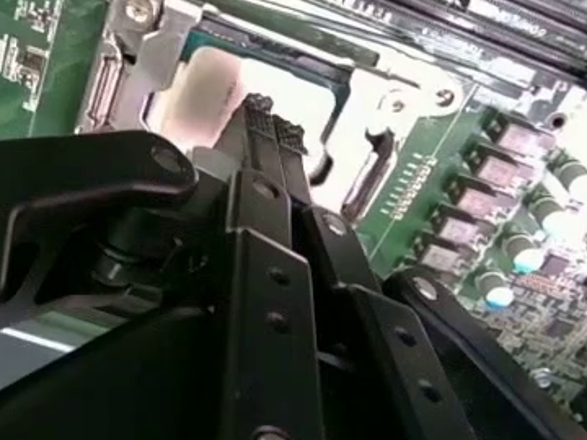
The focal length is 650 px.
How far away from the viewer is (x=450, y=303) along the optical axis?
0.403 feet

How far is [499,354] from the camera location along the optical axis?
115 mm

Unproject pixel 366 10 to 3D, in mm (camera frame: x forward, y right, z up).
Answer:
(159, 17, 51)

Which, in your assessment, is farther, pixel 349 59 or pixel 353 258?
pixel 349 59

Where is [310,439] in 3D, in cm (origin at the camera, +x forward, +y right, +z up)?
(6.8, 0.2, -2.2)

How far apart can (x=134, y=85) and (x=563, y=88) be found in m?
0.111

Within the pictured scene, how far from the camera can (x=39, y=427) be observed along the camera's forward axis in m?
0.061

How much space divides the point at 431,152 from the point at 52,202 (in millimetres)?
121

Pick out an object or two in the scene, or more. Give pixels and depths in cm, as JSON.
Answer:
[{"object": "cpu", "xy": [199, 103], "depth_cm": 16.4}]

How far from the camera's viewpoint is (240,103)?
161 mm

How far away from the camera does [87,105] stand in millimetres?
164

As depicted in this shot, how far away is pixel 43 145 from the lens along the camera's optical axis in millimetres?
94

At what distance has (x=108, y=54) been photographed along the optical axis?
157 mm

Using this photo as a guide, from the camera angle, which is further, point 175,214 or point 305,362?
point 175,214

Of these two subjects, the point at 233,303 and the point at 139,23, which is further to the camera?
the point at 139,23

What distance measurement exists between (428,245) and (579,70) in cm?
6.1

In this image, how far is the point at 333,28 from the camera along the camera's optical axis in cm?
16.1

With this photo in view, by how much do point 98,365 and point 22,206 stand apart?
2.5 centimetres
